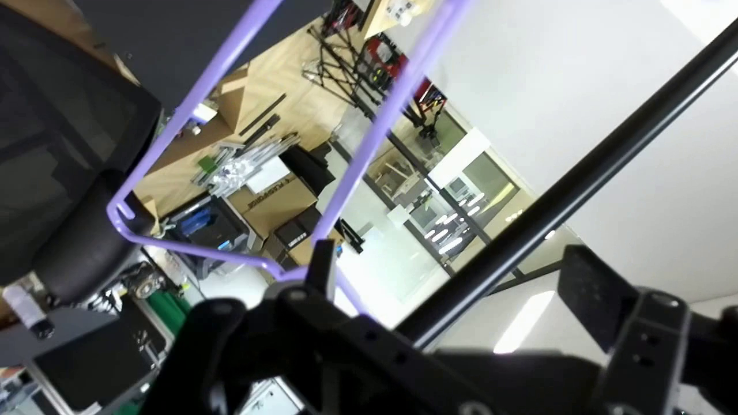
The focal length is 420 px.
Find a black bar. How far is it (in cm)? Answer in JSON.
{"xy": [548, 210], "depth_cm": 26.9}
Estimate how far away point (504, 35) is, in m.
2.010
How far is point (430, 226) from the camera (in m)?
4.756
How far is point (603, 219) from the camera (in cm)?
218.9
